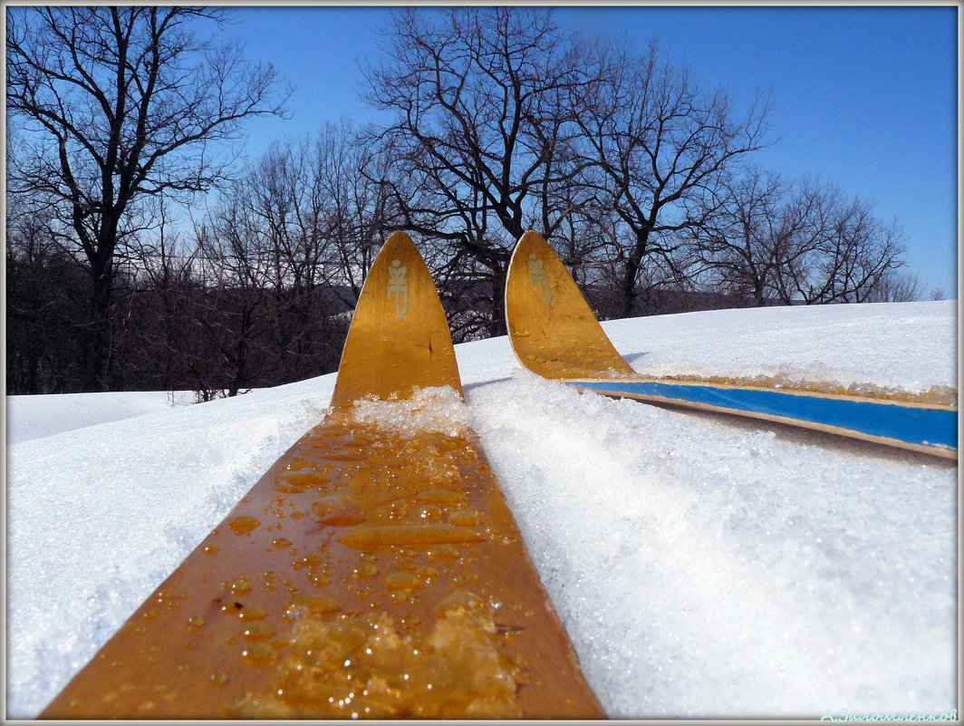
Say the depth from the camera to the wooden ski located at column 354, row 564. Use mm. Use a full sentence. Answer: The wooden ski located at column 354, row 564 appears at a camera distance of 166mm.
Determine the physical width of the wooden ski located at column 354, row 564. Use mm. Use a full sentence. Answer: Measured across, the wooden ski located at column 354, row 564 comes to 91mm.
